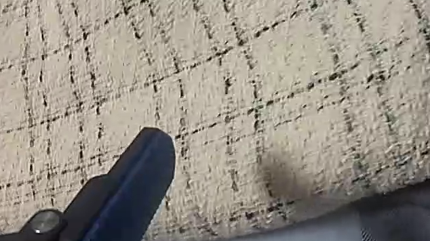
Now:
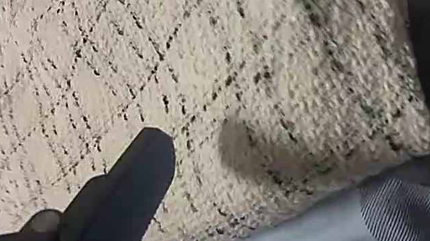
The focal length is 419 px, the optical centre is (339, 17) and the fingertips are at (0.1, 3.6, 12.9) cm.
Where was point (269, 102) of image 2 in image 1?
[377, 98]
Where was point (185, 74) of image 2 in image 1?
[269, 64]
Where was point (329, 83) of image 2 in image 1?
out of view
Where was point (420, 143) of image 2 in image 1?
out of view
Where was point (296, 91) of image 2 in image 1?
[406, 94]
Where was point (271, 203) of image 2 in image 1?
[333, 189]
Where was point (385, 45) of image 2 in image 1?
out of view
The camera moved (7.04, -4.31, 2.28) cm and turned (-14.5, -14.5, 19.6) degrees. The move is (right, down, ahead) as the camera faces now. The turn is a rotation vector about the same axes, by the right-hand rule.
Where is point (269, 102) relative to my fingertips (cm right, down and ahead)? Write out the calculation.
In image 1: (377, 98)
Lens distortion: small
With the camera's turn undone = (377, 98) rotated by (14.5, 14.5, -19.6) degrees = (495, -43)
Parallax in x = 495 - 269 = 226 px
Pixels from centre = 495 - 339 = 156 px
Depth = (focal length · move right - pixels from centre · move ahead) / parallax = (419 · 7.04 - 156 · 2.28) / 226 = (2949.76 - 355.68) / 226 = 2594.08 / 226 = 11.5 cm
Right of the camera = (x - centre x) · depth / focal length = (269 - 339) · 11.5 / 419 = -1.9 cm
Down from the camera = (y - centre y) · depth / focal length = (102 - 17) · 11.5 / 419 = 2.3 cm
From the fingertips = (right, down, depth) - fingertips = (-1.9, 2.3, 11.5) - (0.1, 3.6, 12.9) = (-2.0, -1.3, -1.4) cm
Would the fingertips close on that exact spot? maybe
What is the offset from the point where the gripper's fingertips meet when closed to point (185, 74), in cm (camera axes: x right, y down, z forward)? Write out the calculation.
In image 1: (269, 64)
Lens distortion: large, but it has little effect on this depth
With the camera's turn undone = (269, 64) rotated by (14.5, 14.5, -19.6) degrees = (376, -39)
Parallax in x = 376 - 185 = 191 px
Pixels from centre = 376 - 339 = 37 px
Depth = (focal length · move right - pixels from centre · move ahead) / parallax = (419 · 7.04 - 37 · 2.28) / 191 = (2949.76 - 84.36) / 191 = 2865.4 / 191 = 15.0 cm
Right of the camera ≈ -5.8 cm
Down from the camera ≈ 2.2 cm
From the fingertips = (right, down, depth) - fingertips = (-5.8, 2.2, 15.0) - (0.1, 3.6, 12.9) = (-5.9, -1.4, 2.1) cm
Would the fingertips close on that exact spot? no
